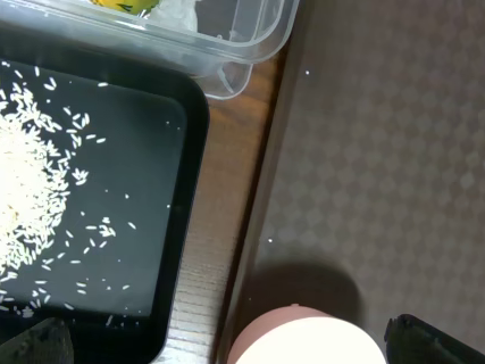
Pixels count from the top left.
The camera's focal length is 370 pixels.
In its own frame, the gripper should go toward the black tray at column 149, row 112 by 2.0 inches to the left and 0.8 inches up.
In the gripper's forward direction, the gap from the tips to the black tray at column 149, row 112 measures 7.1 inches.
